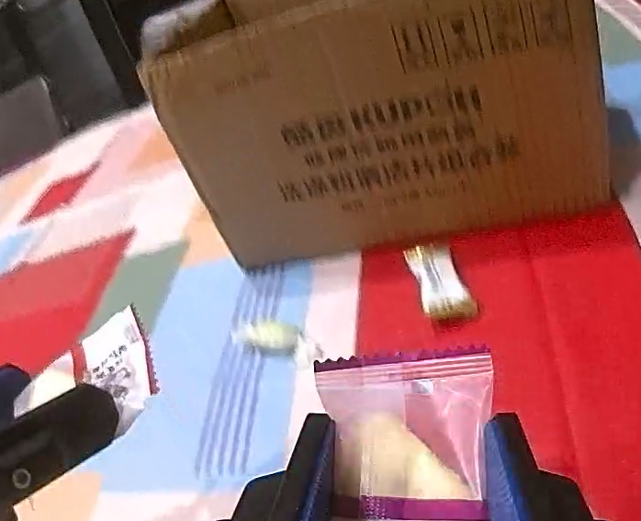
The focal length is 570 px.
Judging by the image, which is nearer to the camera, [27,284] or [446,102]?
[446,102]

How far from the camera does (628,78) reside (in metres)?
0.400

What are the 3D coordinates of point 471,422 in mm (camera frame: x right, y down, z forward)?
(32, 35, 116)

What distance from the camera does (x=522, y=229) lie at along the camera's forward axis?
12.05 inches

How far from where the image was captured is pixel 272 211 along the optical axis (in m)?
0.329

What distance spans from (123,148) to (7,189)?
27.2cm

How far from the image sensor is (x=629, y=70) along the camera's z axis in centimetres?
41.0

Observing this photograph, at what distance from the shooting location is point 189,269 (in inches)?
15.81

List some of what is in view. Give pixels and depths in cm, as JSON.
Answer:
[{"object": "purple-edged snack packet", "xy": [407, 470], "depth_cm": 11.1}]

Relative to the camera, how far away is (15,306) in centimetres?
47.5

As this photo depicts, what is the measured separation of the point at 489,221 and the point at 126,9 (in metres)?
3.687

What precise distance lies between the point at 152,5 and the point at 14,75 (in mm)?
1862

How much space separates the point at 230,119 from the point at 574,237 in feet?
0.643

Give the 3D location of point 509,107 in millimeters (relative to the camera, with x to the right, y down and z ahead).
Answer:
(90, -75, 258)

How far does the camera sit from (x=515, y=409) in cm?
22.4

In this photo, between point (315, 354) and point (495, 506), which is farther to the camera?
point (315, 354)

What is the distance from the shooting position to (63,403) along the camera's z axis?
0.132 meters

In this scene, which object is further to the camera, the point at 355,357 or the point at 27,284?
the point at 27,284
